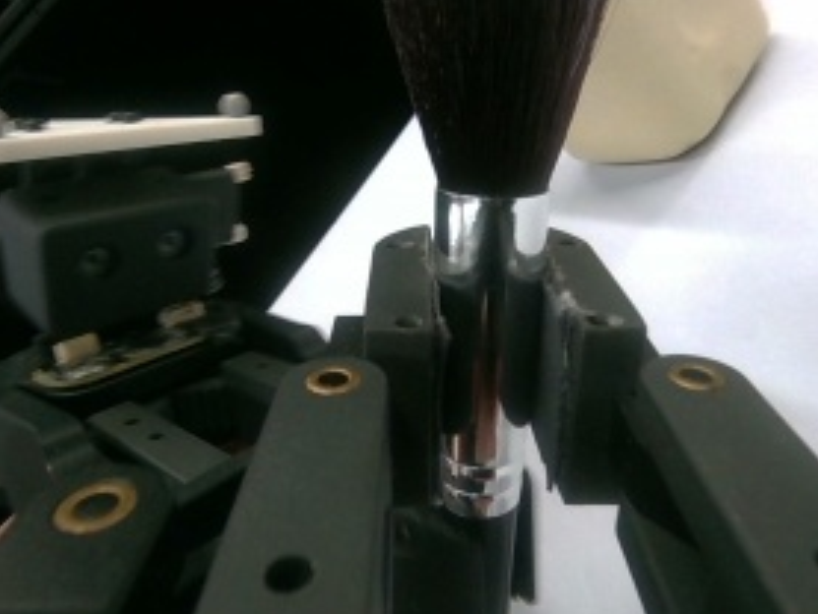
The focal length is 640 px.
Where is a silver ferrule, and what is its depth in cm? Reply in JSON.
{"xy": [488, 228], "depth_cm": 9.2}
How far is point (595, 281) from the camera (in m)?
0.089
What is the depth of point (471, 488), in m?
0.092
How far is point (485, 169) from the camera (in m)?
0.089
